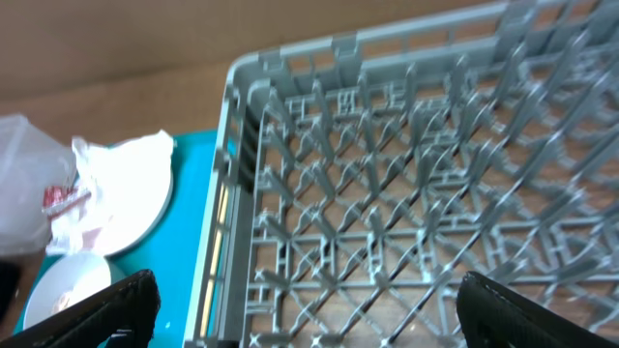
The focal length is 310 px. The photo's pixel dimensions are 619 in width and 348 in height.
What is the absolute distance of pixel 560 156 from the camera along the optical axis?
1.088 ft

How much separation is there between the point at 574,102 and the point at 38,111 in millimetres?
926

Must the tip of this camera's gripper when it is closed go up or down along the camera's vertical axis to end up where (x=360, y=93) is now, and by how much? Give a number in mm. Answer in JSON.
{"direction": "up", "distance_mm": 138}

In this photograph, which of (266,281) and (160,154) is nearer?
(266,281)

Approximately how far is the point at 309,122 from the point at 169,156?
21.1 centimetres

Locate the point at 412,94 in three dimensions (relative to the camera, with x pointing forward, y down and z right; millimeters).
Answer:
(403, -101, 136)

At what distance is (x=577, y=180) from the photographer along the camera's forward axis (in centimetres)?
31.7

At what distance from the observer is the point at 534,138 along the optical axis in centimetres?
35.2

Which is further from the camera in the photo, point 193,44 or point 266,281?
point 193,44

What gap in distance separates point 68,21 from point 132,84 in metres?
0.136

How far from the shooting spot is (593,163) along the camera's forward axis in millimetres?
307

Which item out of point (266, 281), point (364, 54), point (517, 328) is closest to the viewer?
point (517, 328)

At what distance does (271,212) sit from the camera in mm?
398

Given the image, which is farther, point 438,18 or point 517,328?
point 438,18

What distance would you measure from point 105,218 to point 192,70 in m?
0.300

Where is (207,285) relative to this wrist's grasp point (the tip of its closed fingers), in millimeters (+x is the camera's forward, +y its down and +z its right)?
(186, 67, -89)

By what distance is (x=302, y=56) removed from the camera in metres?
0.407

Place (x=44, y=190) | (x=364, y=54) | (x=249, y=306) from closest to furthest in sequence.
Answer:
(x=249, y=306)
(x=364, y=54)
(x=44, y=190)

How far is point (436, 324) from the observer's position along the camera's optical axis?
0.296 m

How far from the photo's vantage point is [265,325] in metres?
0.334

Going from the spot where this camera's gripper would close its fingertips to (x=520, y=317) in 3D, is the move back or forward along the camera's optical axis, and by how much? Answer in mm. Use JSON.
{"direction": "back", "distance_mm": 27}

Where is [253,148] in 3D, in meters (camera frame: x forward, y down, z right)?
(0.439, -0.034, -0.074)

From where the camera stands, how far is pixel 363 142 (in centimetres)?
41.0

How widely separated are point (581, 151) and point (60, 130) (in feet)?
2.730

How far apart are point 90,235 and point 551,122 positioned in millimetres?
621

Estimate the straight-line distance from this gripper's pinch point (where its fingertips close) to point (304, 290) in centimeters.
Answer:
26.3

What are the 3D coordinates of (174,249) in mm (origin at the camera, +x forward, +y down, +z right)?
(415, 102, -175)
